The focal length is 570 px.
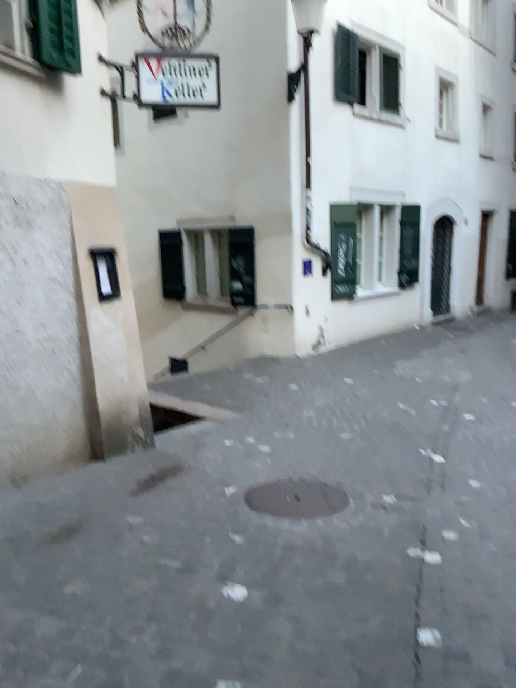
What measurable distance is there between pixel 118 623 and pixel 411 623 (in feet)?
4.00

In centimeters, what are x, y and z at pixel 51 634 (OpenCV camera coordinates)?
(-80, 116, 223)

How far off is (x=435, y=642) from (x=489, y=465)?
8.63 feet

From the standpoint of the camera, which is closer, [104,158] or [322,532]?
[322,532]

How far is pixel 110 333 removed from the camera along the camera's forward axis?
4840 millimetres

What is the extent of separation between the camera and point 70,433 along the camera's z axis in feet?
14.4

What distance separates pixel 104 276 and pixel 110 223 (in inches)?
19.5

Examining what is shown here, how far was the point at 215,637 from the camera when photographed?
2.24 meters

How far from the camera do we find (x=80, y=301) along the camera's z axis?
4.47 metres

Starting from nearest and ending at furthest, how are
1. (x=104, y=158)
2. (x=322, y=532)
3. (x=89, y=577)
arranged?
(x=89, y=577), (x=322, y=532), (x=104, y=158)

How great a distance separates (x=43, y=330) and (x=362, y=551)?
2.59 metres

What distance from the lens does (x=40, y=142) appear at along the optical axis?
3975 mm

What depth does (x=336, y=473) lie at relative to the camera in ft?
14.6

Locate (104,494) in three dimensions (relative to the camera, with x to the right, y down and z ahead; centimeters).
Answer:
(-101, 105, 381)

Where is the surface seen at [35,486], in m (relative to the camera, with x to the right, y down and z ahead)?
(-1.50, 1.01, 3.86)

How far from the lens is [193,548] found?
3.07 meters

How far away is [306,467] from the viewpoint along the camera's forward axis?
4.59 meters

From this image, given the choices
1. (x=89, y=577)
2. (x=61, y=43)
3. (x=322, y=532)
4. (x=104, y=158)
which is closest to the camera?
(x=89, y=577)

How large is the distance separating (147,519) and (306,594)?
3.96 ft

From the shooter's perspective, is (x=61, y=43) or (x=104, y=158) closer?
(x=61, y=43)

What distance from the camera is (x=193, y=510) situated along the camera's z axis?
361 centimetres

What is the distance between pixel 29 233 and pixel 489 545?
3473 mm
